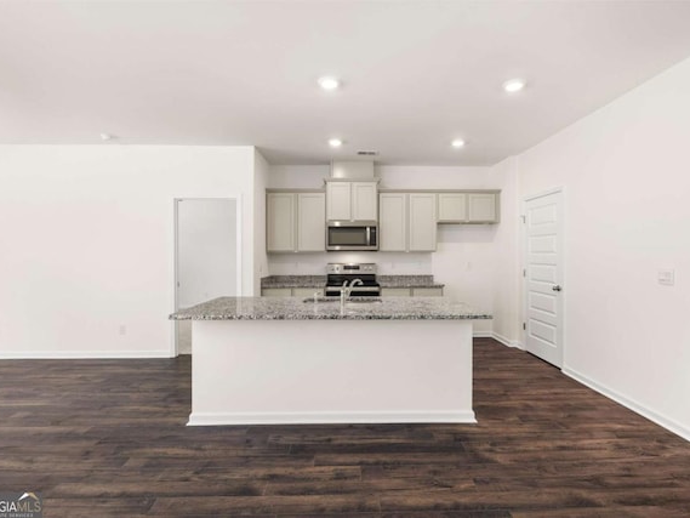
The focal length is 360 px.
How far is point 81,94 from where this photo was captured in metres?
3.06

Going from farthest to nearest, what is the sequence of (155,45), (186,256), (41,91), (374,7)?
(186,256) > (41,91) > (155,45) > (374,7)

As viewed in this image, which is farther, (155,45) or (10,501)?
(155,45)

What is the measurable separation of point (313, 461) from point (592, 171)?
140 inches

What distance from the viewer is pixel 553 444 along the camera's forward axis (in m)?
2.40

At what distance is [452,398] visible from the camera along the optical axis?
2.76 metres

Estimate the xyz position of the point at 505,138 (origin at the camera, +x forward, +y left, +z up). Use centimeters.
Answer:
(418, -190, 142)

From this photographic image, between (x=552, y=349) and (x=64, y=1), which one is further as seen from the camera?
(x=552, y=349)

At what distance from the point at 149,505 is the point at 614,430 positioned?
3095mm

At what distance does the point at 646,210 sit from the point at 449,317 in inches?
73.7

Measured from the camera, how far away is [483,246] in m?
5.57

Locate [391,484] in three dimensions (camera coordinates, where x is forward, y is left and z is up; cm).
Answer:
(202, -26, -128)

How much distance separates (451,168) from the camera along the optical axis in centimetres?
559

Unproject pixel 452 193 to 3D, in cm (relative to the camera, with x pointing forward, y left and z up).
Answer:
(530, -162, 98)

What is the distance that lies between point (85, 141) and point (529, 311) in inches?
234

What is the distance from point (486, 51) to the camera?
7.70 ft

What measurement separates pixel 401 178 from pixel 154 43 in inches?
152

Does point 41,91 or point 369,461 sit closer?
point 369,461

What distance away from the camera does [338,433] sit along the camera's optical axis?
259 centimetres

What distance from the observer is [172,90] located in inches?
117

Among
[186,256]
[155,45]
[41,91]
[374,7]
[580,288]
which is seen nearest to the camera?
[374,7]

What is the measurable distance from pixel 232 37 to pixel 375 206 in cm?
319

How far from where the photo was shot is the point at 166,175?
4.55m
